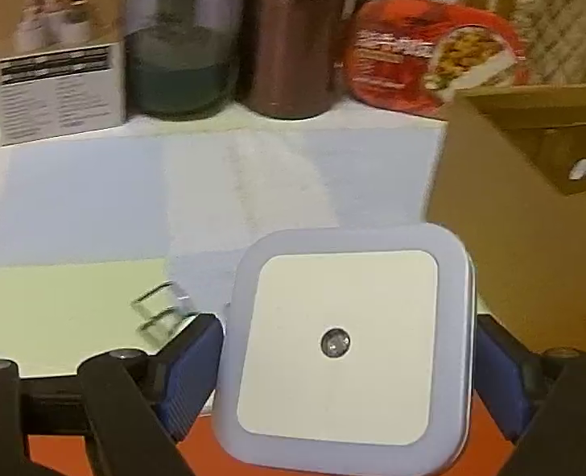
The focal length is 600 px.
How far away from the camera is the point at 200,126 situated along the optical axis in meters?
0.60

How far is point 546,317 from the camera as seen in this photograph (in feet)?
1.22

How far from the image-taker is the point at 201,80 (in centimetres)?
58.3

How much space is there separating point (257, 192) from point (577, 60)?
1.671 feet

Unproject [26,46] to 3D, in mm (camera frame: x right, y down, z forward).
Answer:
(-243, -165, 485)

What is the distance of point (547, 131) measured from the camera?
0.48 meters

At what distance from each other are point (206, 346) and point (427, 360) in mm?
48

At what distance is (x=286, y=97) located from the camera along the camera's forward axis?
61.5 cm

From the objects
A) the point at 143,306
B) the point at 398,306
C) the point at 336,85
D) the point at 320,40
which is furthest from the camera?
the point at 336,85

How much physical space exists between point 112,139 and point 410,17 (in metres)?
0.34

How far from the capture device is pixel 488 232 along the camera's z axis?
0.42 meters

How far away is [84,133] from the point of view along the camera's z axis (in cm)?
56.8

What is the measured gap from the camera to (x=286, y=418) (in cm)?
13.1

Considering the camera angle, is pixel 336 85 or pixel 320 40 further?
pixel 336 85

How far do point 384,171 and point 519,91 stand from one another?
16.3 centimetres

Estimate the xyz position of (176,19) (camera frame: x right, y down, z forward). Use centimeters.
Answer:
(-11.2, -20.2, 53.3)

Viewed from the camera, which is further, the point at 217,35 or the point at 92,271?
the point at 217,35

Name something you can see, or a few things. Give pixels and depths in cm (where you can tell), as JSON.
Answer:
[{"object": "green glass jar", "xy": [179, 31]}, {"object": "metal clip", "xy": [158, 312], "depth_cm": 41.4}, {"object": "brown canister", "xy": [299, 18], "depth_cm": 56.4}, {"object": "checked tablecloth", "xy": [57, 200], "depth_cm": 49.1}, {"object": "square white night light", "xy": [343, 349], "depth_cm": 13.4}, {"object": "open cardboard box", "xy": [532, 184], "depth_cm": 36.0}]
